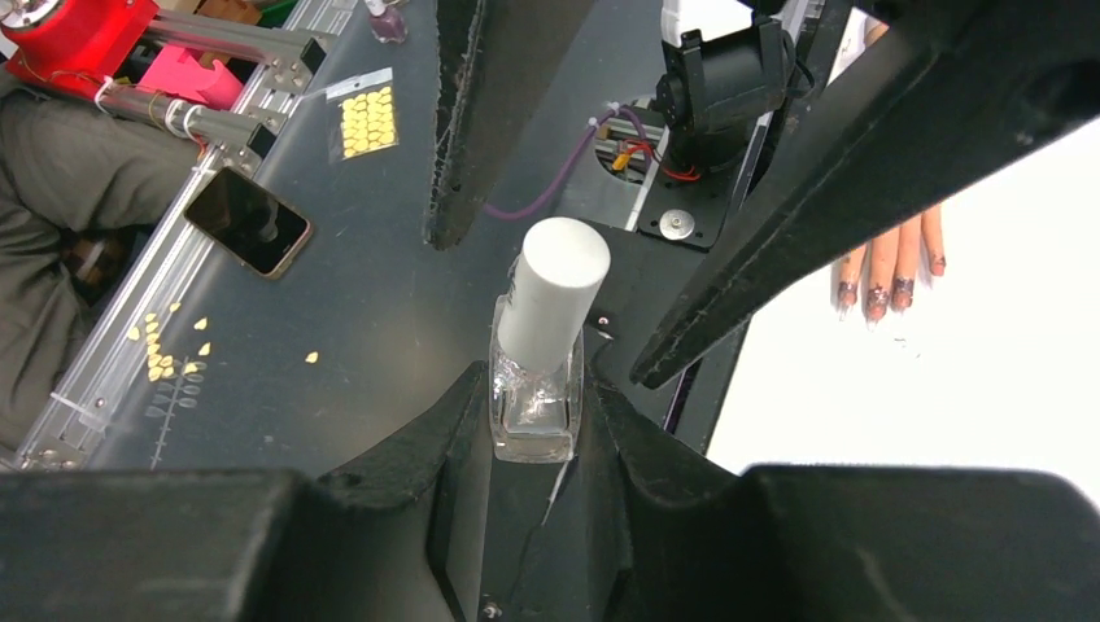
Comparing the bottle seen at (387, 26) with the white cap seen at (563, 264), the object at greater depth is the bottle.
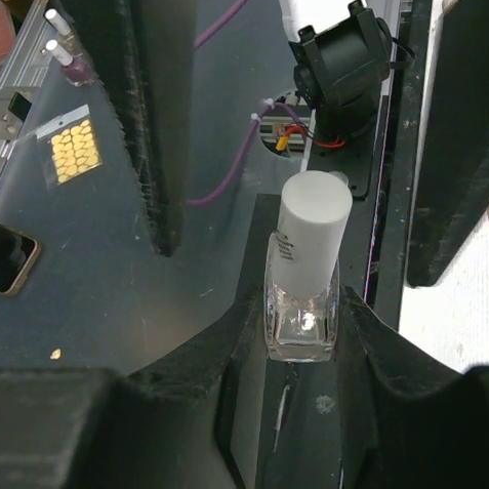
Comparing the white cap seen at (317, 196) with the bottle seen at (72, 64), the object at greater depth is the bottle.
